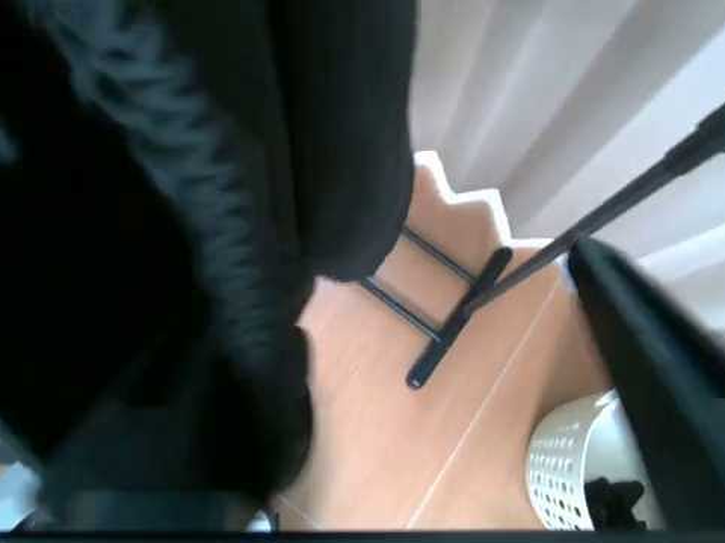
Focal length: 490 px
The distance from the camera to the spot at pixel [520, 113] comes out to 0.887 metres.
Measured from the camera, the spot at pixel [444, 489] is 1.063 metres away.
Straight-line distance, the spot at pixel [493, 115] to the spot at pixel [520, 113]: 0.050 metres.
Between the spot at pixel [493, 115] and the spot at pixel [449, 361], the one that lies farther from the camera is the spot at pixel [449, 361].
